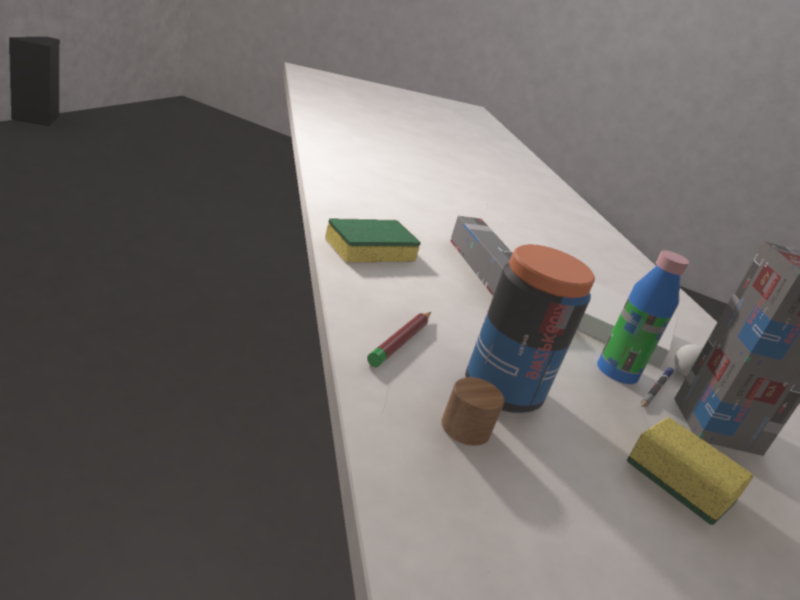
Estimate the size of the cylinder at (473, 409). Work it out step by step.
Real size: about 5.9 cm
Edges: (461, 442), (484, 380)
Size in the image = sqrt((484 - 461)^2 + (442 - 380)^2) = 66 px
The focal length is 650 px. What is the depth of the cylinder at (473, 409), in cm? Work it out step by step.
Depth = focal length * real size / size in the image = 650 * 5.9 / 66 = 58.1 cm
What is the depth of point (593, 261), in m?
1.061
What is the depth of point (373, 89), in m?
1.798
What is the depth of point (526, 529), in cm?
50.7
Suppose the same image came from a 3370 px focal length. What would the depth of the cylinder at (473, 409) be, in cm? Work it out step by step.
Depth = focal length * real size / size in the image = 3370 * 5.9 / 66 = 301.3 cm
